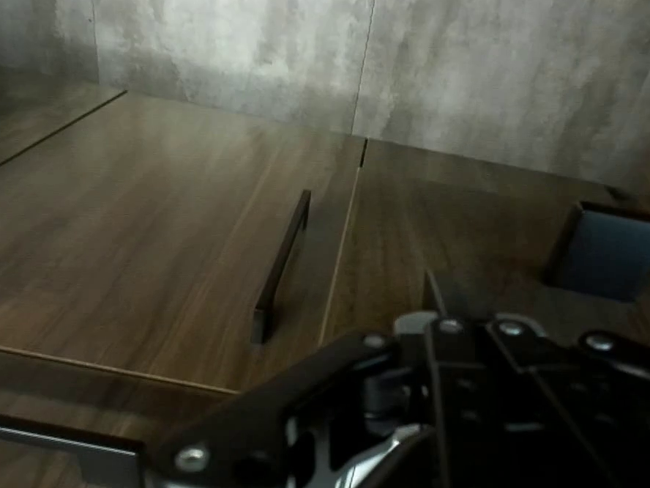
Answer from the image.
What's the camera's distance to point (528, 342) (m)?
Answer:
0.120
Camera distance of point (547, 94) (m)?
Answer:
0.877
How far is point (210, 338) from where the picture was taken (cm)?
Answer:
42.0
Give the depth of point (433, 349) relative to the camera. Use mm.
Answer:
116
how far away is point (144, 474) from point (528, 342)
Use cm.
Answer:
8.4
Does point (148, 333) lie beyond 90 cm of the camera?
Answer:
No.
